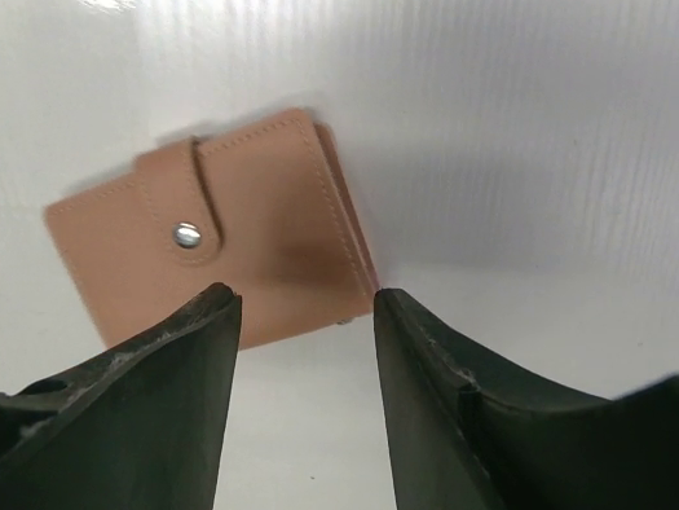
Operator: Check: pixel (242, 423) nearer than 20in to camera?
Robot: Yes.
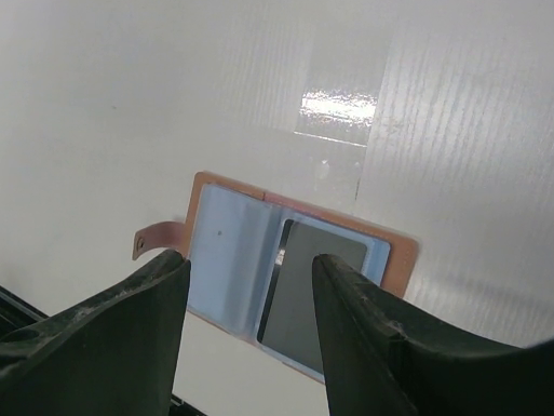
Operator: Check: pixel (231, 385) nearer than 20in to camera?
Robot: Yes.
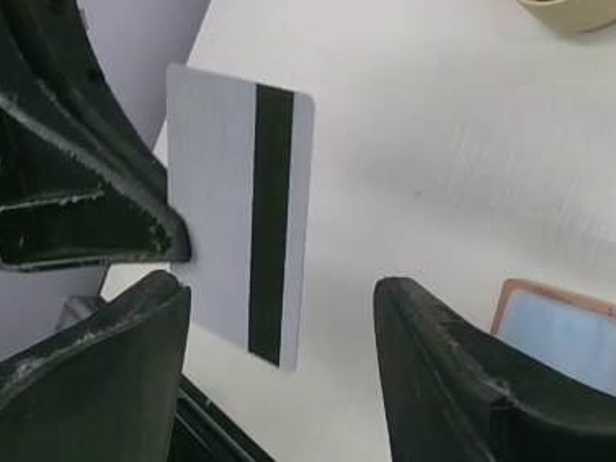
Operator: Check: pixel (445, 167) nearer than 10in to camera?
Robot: No.
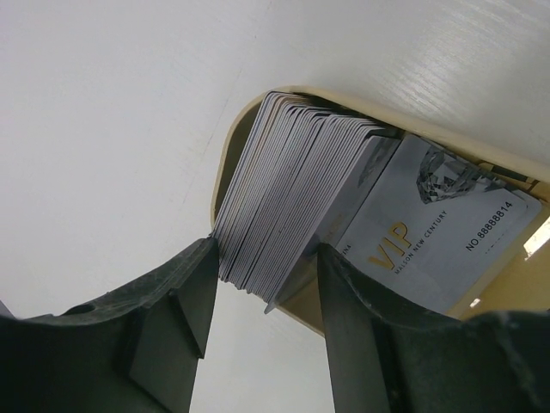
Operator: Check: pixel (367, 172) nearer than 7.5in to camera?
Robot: Yes.
